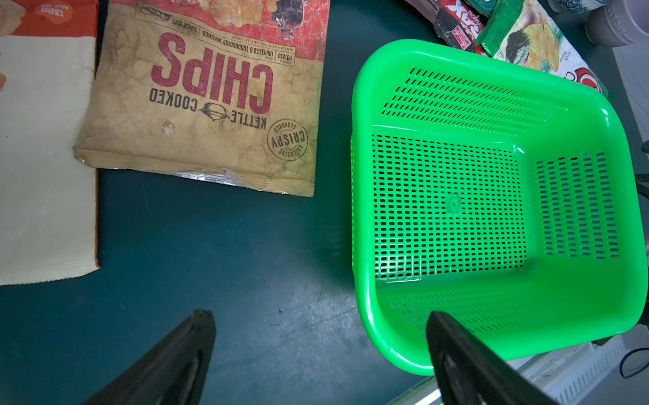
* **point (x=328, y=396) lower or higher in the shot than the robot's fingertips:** Lower.
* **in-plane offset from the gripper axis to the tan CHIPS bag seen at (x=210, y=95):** 11.0 cm to the left, 7.1 cm up.
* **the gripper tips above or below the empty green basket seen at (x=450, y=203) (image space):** Below.
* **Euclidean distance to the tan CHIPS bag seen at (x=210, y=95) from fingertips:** 22.4 cm.
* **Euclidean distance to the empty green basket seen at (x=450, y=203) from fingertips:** 26.9 cm.
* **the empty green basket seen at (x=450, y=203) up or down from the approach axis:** Down.
